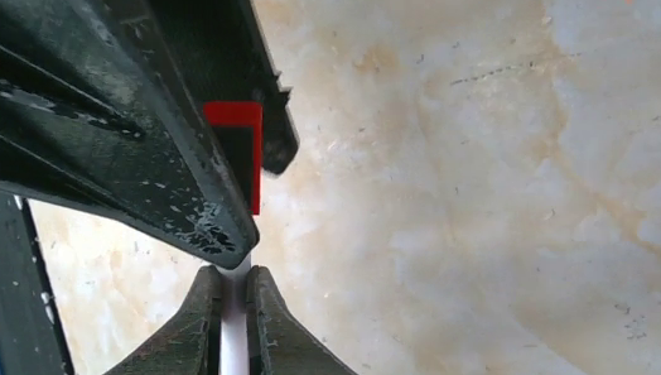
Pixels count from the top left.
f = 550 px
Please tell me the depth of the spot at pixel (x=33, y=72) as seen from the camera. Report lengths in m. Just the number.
0.090
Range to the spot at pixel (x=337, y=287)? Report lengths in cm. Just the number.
20.8
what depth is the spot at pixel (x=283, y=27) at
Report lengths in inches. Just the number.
8.2
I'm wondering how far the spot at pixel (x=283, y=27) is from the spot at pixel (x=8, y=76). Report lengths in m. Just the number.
0.132
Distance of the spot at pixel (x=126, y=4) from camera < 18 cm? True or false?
true
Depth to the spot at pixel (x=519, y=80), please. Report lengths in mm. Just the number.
177
